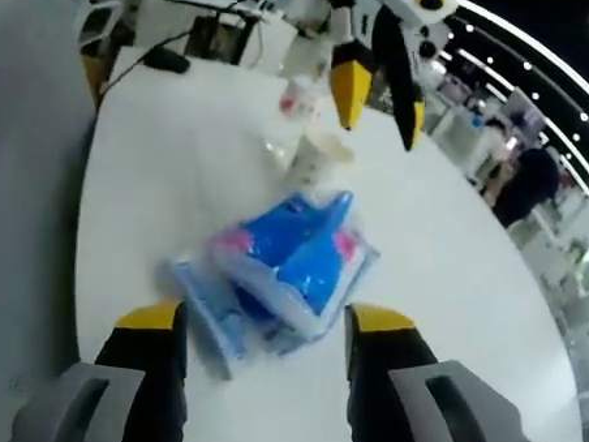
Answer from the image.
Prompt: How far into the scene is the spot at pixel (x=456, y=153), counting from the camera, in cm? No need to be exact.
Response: Approximately 222 centimeters.

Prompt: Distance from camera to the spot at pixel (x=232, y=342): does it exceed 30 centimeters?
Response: nope

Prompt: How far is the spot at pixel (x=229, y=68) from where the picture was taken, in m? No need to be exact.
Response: The depth is 0.57 meters.

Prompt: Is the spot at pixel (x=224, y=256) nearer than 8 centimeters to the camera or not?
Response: nope

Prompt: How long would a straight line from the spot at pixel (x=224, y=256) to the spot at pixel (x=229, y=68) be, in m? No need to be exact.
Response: ~0.55 meters

